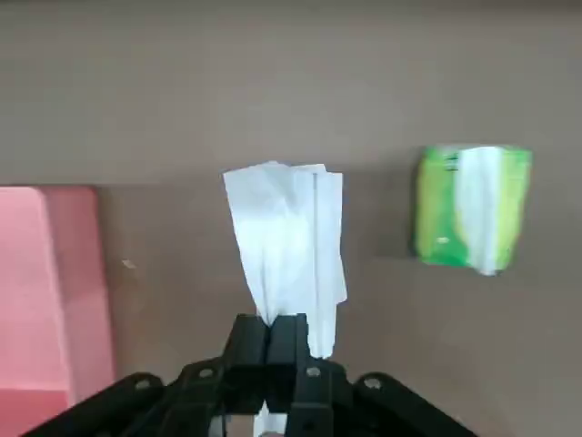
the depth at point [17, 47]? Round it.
~43 cm
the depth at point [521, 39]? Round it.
~39 cm
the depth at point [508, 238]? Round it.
~38 cm
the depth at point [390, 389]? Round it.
~10 cm
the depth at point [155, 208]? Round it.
~45 cm
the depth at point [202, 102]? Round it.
~43 cm
